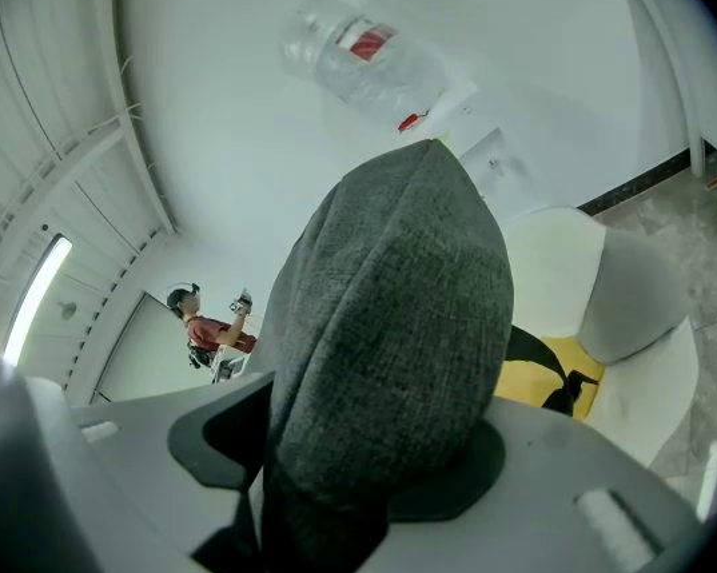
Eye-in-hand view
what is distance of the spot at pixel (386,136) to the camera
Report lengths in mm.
659 millimeters
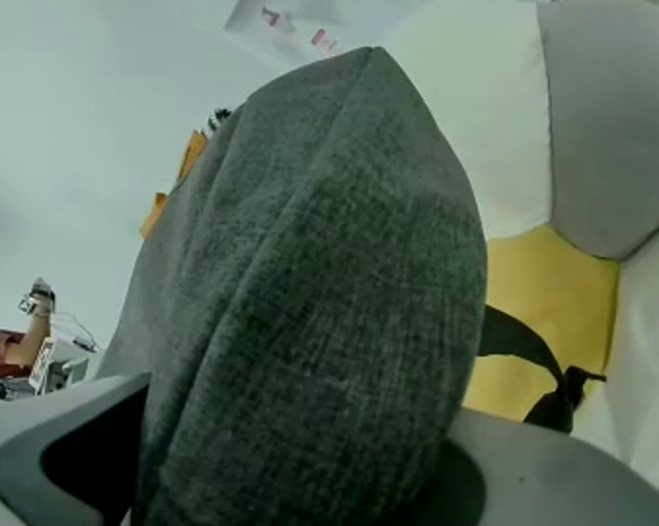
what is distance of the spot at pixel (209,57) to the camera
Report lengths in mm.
655 millimeters
